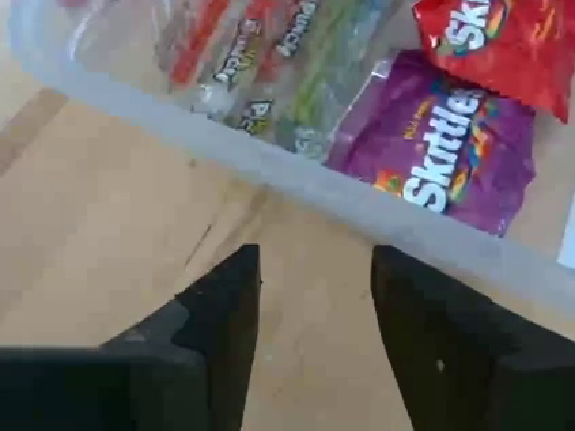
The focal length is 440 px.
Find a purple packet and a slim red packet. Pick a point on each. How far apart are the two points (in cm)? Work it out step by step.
Purple packet: at (434, 138), depth ≈ 15.8 cm
Slim red packet: at (503, 15), depth ≈ 16.3 cm
Difference across the image ≈ 5.4 cm
Depth difference = 16.3 − 15.8 = 0.5 cm
Distance = √(difference across the image² + depth difference²) = √(5.4² + 0.5²) = 5.4 cm
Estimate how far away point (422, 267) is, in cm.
8.9
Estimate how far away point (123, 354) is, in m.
0.035
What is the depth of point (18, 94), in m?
0.199
